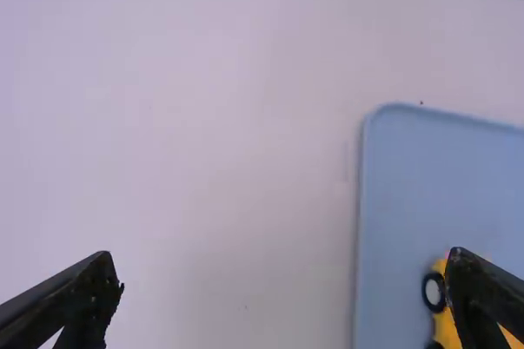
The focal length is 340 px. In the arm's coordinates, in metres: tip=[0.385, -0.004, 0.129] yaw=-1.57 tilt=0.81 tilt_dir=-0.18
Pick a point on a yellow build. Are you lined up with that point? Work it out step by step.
Yellow build: at (446, 328)
Where the gripper would land if lowered vertically: (242, 267)
Offset right in the image ~ 0.143 m
Offset up in the image ~ -0.043 m
Image right, in the arm's axes = (cos(yaw), sin(yaw)) = (cos(-1.57), sin(-1.57)) = (0.001, -1.000)
Image up, in the arm's axes = (-sin(yaw), cos(yaw)) = (1.000, 0.001)
Move = offset right * image right + offset up * image up = 0.143 * (0.001, -1.000) + (-0.043) * (1.000, 0.001) = (-0.043, -0.143) m
Goal = tip + move = (0.385, -0.004) + (-0.043, -0.143) = (0.342, -0.147) m
Length of the move = sqrt((-0.043)**2 + (-0.143)**2) = 0.149 m
Lined up (within 0.02 m)? 0.149 >= 0.02, so no
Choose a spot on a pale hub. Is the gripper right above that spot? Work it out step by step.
Pale hub: at (433, 292)
Where the gripper would land if lowered vertically: (242, 267)
Offset right in the image ~ 0.144 m
Offset up in the image ~ -0.020 m
Image right, in the arm's axes = (cos(yaw), sin(yaw)) = (cos(-1.57), sin(-1.57)) = (0.001, -1.000)
Image up, in the arm's axes = (-sin(yaw), cos(yaw)) = (1.000, 0.001)
Move = offset right * image right + offset up * image up = 0.144 * (0.001, -1.000) + (-0.020) * (1.000, 0.001) = (-0.020, -0.144) m
Goal = tip + move = (0.385, -0.004) + (-0.020, -0.144) = (0.365, -0.148) m
Length of the move = sqrt((-0.020)**2 + (-0.144)**2) = 0.145 m
Lined up (within 0.02 m)? 0.145 >= 0.02, so no
